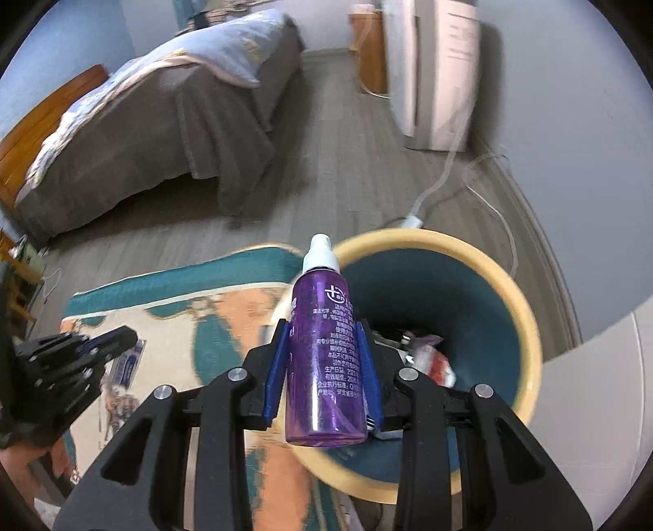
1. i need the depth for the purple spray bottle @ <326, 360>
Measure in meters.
About 0.093m
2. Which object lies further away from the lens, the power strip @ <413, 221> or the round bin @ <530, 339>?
The power strip
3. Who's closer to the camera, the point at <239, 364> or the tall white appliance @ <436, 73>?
The point at <239, 364>
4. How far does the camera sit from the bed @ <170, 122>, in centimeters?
About 48.4cm
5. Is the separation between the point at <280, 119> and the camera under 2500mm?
Yes
